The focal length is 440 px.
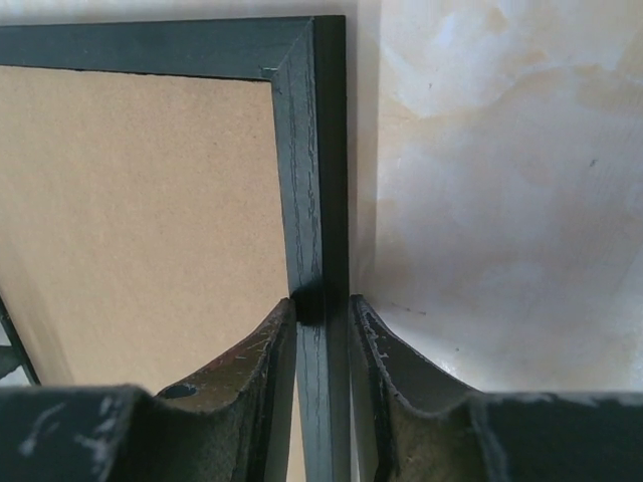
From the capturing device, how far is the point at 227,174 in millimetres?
156

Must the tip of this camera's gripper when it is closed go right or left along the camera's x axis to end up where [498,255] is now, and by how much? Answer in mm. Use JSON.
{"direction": "right", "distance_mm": 47}

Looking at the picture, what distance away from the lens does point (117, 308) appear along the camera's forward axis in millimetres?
263

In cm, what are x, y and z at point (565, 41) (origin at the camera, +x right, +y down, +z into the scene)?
(5.1, -4.1, 8.8)

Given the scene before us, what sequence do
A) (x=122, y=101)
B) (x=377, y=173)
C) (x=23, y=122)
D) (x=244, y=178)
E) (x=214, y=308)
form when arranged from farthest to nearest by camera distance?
1. (x=23, y=122)
2. (x=214, y=308)
3. (x=122, y=101)
4. (x=244, y=178)
5. (x=377, y=173)

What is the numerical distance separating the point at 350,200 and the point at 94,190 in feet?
0.482

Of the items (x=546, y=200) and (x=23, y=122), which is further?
(x=23, y=122)

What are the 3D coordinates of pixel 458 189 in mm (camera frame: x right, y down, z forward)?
(36, -14, 114)

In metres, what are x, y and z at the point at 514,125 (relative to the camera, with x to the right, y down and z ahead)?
(0.045, -0.027, 0.100)

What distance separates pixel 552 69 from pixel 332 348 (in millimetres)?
110

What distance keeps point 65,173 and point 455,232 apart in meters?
0.203

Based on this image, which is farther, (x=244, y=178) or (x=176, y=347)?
(x=176, y=347)

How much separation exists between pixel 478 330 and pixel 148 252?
0.158 meters

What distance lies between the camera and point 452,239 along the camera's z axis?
0.121 meters

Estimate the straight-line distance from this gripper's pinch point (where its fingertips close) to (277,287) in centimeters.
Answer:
2.4

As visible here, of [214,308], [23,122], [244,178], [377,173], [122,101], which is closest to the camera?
[377,173]

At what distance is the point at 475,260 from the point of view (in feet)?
0.391

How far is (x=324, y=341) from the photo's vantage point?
0.155m

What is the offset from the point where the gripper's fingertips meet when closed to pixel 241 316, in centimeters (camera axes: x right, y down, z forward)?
(-3.5, 1.1, 4.0)

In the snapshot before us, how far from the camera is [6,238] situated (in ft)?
1.035

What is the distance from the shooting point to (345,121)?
0.125 meters

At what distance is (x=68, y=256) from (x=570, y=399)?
294mm

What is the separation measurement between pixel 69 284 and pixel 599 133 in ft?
0.986

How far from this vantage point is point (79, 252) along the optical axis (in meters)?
0.258

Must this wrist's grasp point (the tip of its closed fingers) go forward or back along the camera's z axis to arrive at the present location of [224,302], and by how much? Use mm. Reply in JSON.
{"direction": "forward", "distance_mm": 44}

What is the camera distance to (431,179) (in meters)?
0.117

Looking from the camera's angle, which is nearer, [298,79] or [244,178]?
[298,79]
